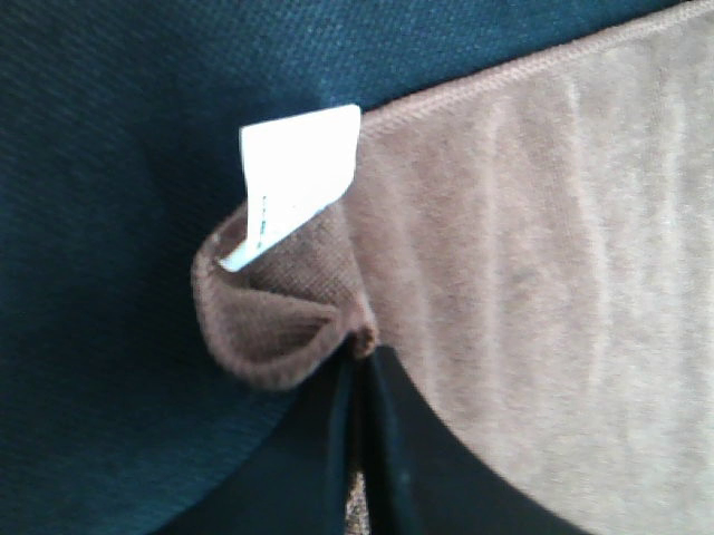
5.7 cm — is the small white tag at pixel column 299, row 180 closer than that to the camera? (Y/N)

N

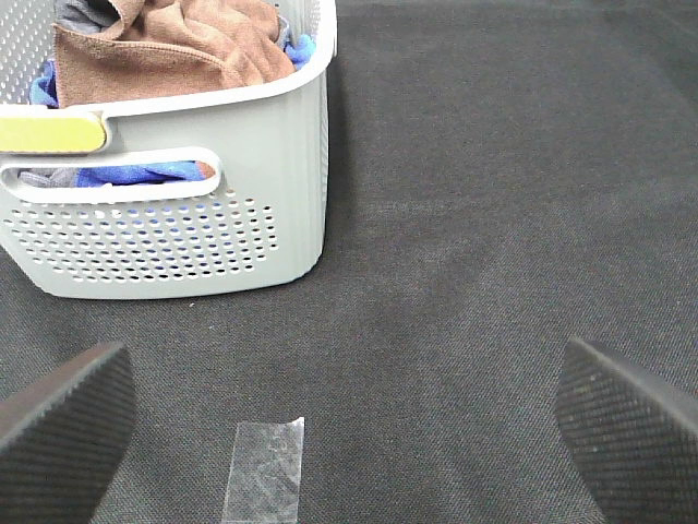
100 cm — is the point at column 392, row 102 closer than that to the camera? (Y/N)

Y

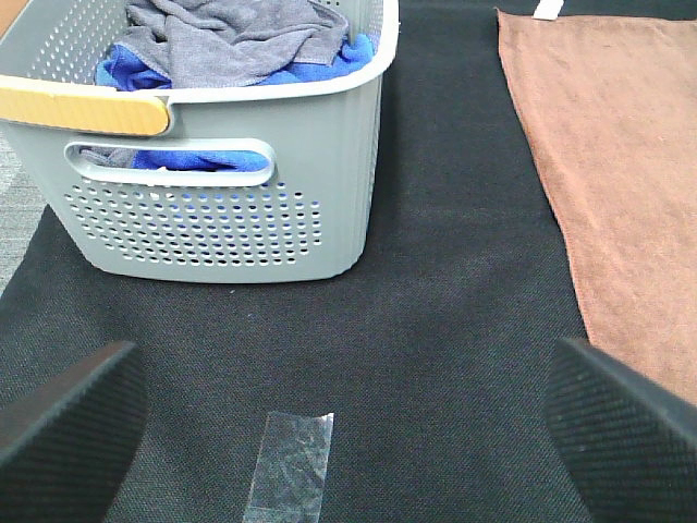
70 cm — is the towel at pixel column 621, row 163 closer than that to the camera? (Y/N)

Y

